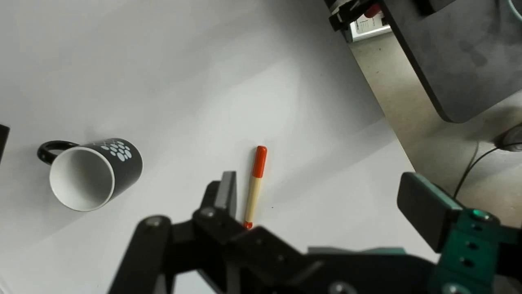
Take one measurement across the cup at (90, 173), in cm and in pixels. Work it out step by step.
Real size ≈ 9.0 cm
Edges: (89, 143), (92, 210)
Size in pixels = √((92 − 89)² + (210 − 143)²) = 67 px
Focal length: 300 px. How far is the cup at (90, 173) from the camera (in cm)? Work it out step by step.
Depth = focal length × real size ÷ size in pixels = 300 × 9.0 ÷ 67 = 40.3 cm
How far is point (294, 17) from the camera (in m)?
0.46
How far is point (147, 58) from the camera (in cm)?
46.8
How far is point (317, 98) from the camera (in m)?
0.48
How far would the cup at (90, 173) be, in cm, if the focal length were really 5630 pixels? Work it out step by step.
Depth = focal length × real size ÷ size in pixels = 5630 × 9.0 ÷ 67 = 756.3 cm
